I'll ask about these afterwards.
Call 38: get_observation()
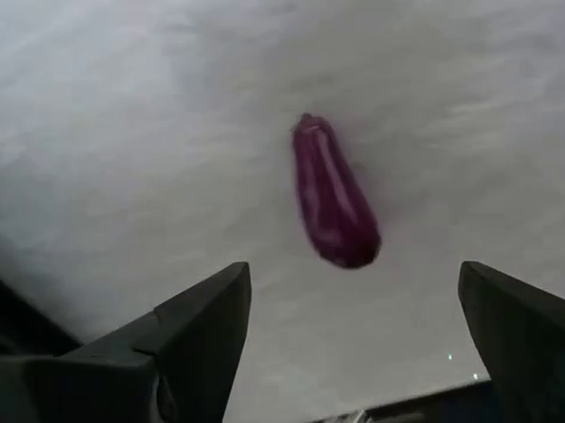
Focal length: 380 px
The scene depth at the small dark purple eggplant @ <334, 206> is 12.7 cm.
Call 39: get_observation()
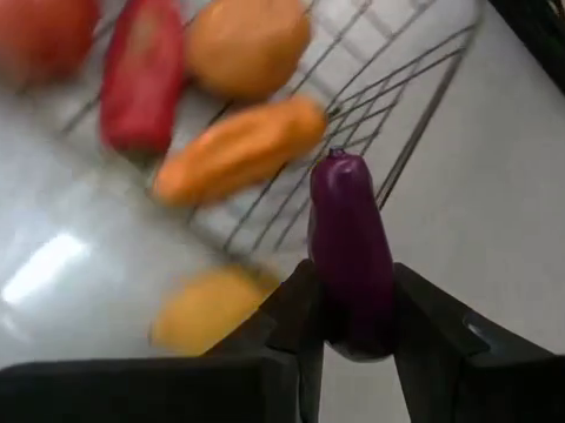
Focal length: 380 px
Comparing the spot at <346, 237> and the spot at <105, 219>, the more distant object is the spot at <105, 219>.
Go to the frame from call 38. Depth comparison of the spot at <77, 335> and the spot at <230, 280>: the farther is the spot at <77, 335>.
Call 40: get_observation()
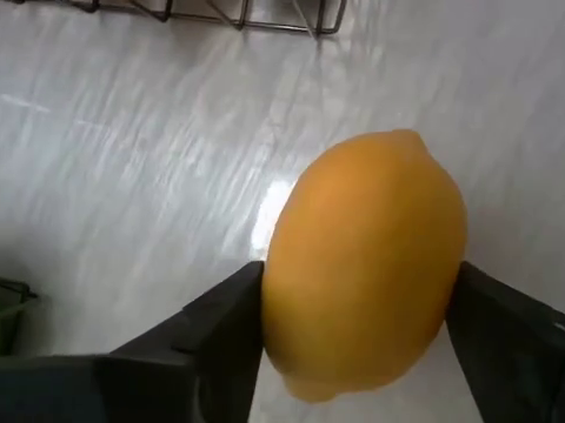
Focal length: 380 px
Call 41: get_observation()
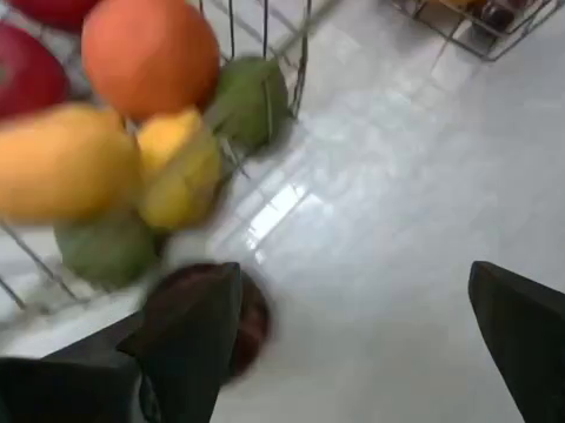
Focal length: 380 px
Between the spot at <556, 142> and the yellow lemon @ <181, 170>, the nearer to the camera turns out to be the yellow lemon @ <181, 170>.
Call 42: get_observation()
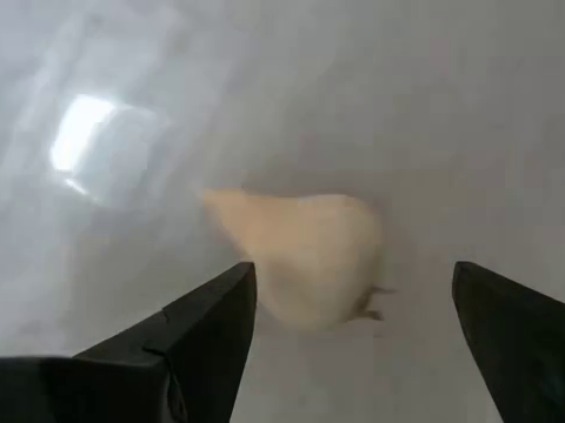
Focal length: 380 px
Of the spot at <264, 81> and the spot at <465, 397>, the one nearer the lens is the spot at <264, 81>.
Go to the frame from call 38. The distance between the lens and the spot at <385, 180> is 14.4 cm.
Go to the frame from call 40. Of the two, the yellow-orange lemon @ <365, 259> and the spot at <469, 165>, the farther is the spot at <469, 165>.
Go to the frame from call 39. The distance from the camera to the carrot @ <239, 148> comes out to 22.4 cm.
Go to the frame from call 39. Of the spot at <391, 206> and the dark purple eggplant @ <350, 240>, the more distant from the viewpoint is the spot at <391, 206>.
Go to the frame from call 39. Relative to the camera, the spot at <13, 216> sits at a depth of 21.1 cm.
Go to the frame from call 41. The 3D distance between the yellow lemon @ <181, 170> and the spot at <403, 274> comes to 14.9 cm.
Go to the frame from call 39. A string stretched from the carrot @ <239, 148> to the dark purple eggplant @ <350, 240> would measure 15.3 cm.
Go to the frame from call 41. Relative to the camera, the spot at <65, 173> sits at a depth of 17.0 cm.
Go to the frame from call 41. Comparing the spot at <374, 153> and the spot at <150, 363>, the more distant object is the spot at <374, 153>.
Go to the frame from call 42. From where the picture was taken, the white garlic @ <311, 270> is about 14.0 cm away.
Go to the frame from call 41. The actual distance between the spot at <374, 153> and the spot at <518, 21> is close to 14.6 cm.
